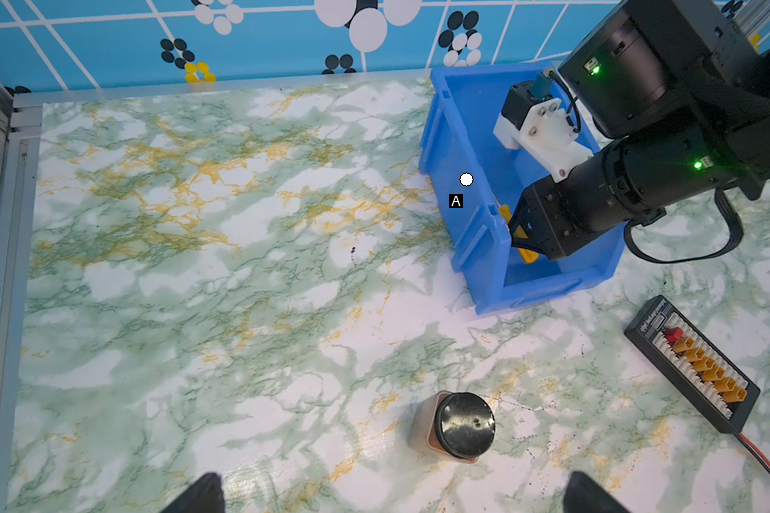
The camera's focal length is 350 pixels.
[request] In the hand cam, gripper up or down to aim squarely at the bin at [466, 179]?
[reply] Up.
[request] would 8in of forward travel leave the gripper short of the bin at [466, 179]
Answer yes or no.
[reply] Yes.
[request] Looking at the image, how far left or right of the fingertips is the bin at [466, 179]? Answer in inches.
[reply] Right 3.3in.
